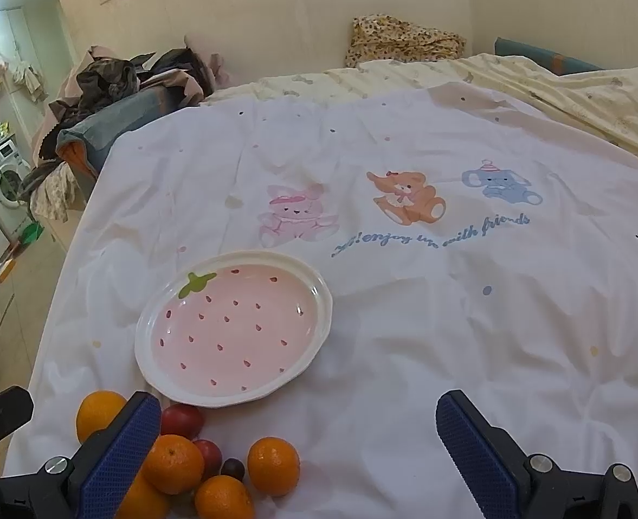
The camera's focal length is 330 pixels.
Q1. How far from the camera would you say point (x=327, y=152) is (m)? Leave out the unit.
A1. 0.593

Q2. How far from the camera would you say point (x=169, y=311) is (m)? Leave out the unit.
A2. 0.338

Q3. How far from the camera would you say point (x=362, y=467) is (m)? Leave out the unit.
A3. 0.190

